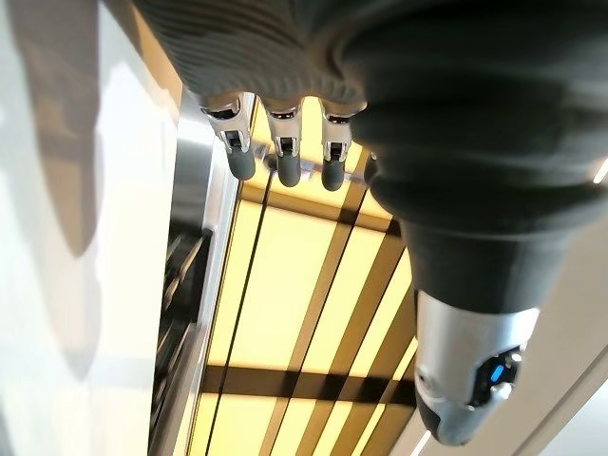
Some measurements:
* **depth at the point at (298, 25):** 6.2 centimetres.
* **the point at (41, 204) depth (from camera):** 7.3 centimetres.
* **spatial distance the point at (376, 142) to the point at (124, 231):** 10.8 centimetres.
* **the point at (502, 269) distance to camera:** 6.1 centimetres.
